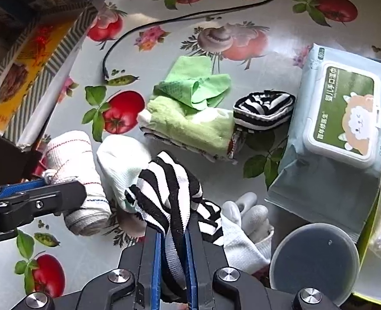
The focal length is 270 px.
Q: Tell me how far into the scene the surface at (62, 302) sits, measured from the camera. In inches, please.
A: 2.6 in
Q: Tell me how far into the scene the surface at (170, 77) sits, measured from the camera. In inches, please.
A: 13.5 in
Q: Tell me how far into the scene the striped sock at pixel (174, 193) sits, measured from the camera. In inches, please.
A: 4.6 in
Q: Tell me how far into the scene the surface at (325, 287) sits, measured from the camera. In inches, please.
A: 6.4 in
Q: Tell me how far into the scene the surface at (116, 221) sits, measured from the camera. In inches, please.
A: 11.7 in
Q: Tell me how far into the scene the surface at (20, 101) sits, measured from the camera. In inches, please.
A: 18.1 in
